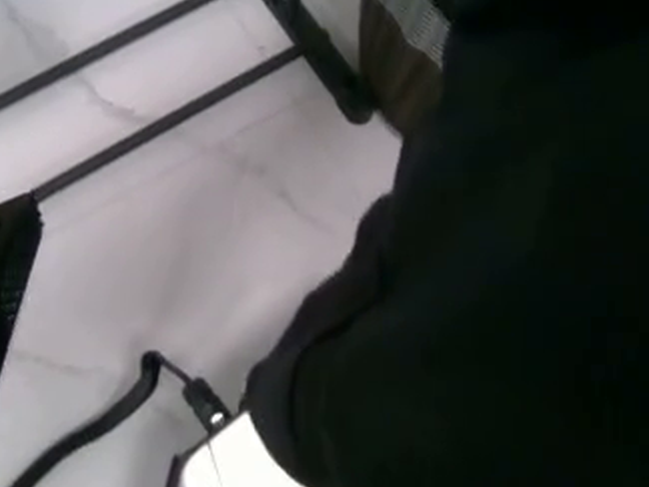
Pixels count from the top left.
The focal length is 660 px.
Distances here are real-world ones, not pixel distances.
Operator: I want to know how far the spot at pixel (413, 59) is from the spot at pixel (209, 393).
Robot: about 46.1 cm
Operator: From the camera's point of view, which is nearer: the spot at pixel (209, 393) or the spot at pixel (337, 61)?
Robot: the spot at pixel (209, 393)
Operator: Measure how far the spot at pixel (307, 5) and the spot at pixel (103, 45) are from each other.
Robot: about 30.6 cm
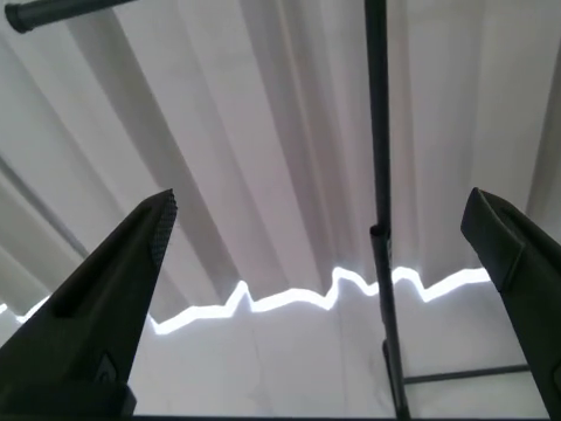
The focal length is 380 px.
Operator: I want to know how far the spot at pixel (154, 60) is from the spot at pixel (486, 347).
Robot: about 114.4 cm
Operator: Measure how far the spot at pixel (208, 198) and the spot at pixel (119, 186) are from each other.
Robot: about 23.0 cm
